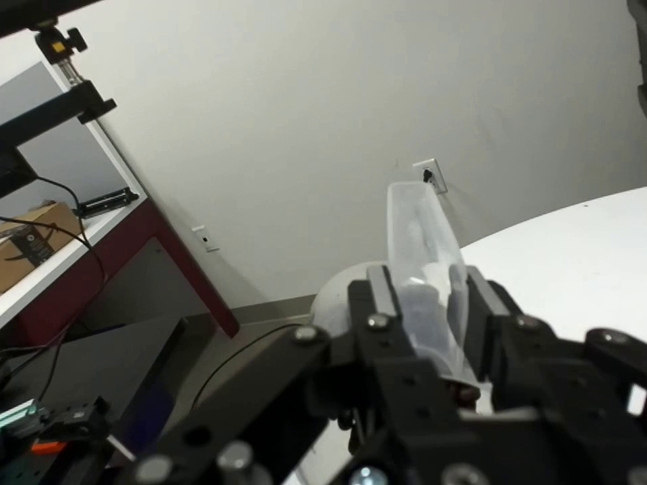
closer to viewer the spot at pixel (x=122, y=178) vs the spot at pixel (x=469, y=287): the spot at pixel (x=469, y=287)
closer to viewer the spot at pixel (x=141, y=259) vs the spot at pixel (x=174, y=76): the spot at pixel (x=174, y=76)
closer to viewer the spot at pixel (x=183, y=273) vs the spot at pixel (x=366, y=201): the spot at pixel (x=366, y=201)
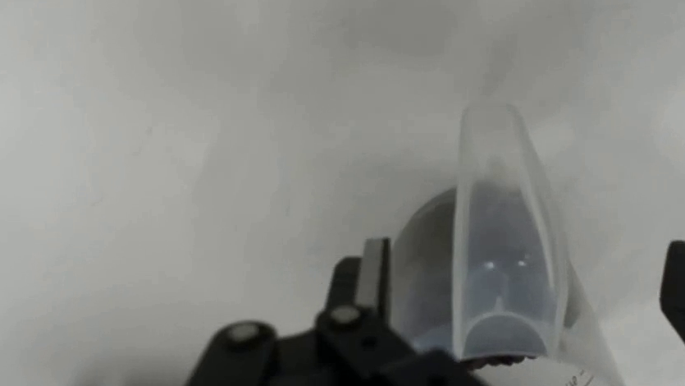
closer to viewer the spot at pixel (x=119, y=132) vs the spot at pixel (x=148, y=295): the spot at pixel (x=119, y=132)
